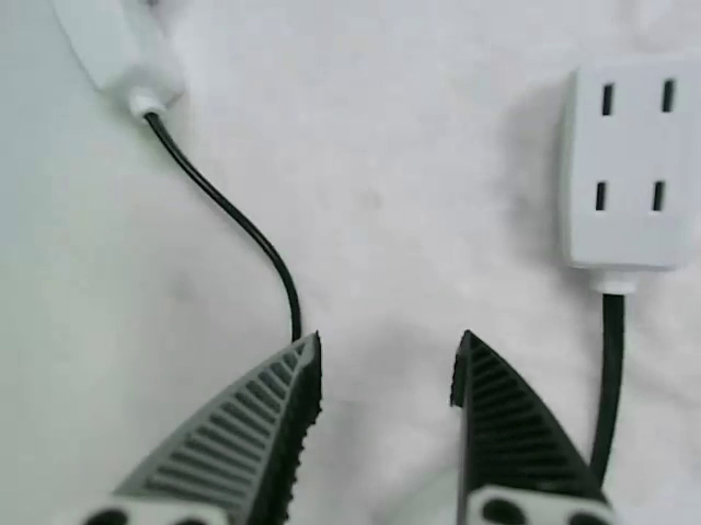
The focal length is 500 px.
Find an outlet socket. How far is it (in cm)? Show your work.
Position in the image: (630, 164)
Opposite edges: (617, 269), (636, 57)
Apparent size = √((636 - 617)² + (269 - 57)²) = 213 px
True size ≈ 5.4 cm
Distance from the camera = focal length · true size / apparent size = 500 · 5.4 / 213 = 12.7 cm
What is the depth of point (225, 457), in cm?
8.9
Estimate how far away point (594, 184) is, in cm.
13.1
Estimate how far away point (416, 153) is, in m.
0.149
